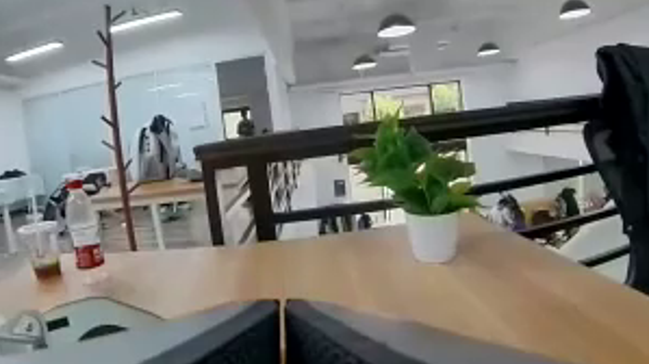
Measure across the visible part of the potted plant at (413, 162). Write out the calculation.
Physical span ≈ 24.6 cm
Edges: (384, 119), (458, 231)
Span in pixels = √((458 - 384)² + (231 - 119)²) = 134 px
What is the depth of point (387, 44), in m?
6.940
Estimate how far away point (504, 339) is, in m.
0.321
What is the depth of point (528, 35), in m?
5.891
